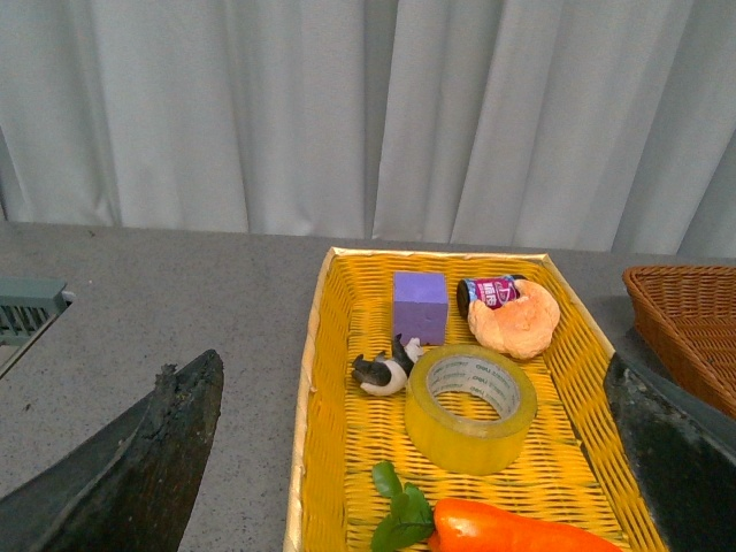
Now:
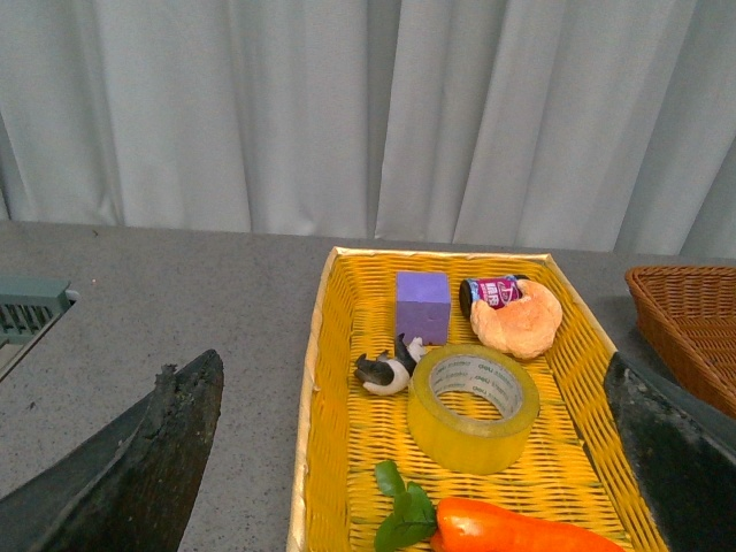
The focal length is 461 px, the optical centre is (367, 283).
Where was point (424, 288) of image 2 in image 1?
[422, 288]
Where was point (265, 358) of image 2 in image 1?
[262, 359]
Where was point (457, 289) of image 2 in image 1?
[454, 289]
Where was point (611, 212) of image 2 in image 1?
[608, 212]
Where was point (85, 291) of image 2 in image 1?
[82, 292]
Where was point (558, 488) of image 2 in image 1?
[555, 488]
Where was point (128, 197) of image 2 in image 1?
[124, 197]
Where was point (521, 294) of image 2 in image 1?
[518, 295]
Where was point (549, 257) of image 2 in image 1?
[546, 256]
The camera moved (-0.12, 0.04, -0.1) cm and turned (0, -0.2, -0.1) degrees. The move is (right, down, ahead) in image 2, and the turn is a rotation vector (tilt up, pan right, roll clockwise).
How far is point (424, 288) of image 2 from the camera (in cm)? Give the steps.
Match in image 1: (422, 288)
Lens distortion: small
Without the rotation = (422, 288) rotated by (0, 0.2, 0.1) degrees = (424, 288)
Parallax in x = 424 - 424 = 0 px, too small to triangulate
Depth by eye ~ 49.9 cm
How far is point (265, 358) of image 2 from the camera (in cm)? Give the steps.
Match in image 1: (262, 359)
Lens distortion: small
Without the rotation = (262, 359) rotated by (0, 0.2, 0.1) degrees = (264, 359)
Parallax in x = 264 - 265 = -1 px, too small to triangulate
Depth by eye ~ 49.4 cm
